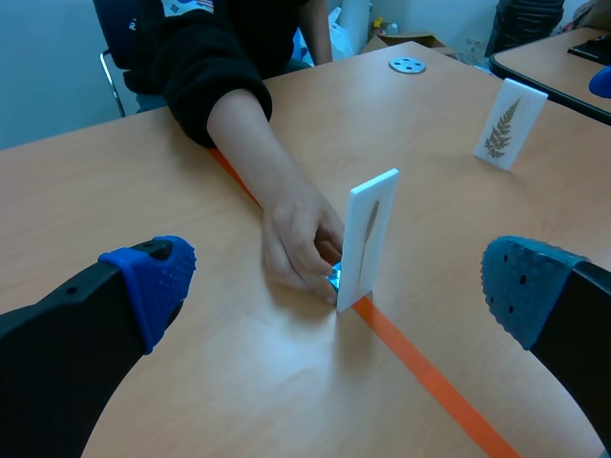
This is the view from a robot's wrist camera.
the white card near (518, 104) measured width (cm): 5.6
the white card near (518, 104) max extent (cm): 11.1
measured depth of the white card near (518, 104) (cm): 48.6
